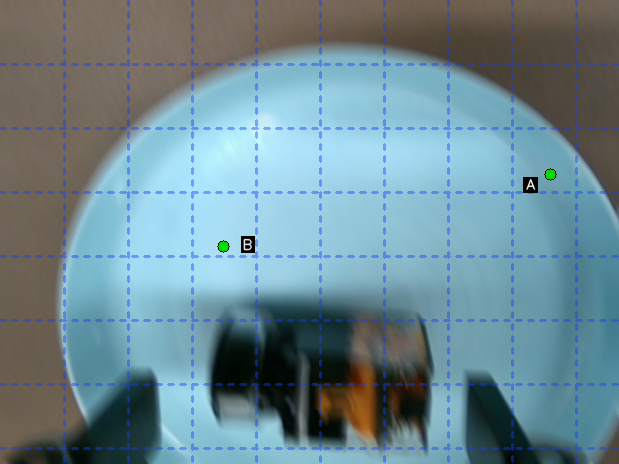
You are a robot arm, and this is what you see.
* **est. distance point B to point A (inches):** 4.3
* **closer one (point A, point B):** point A
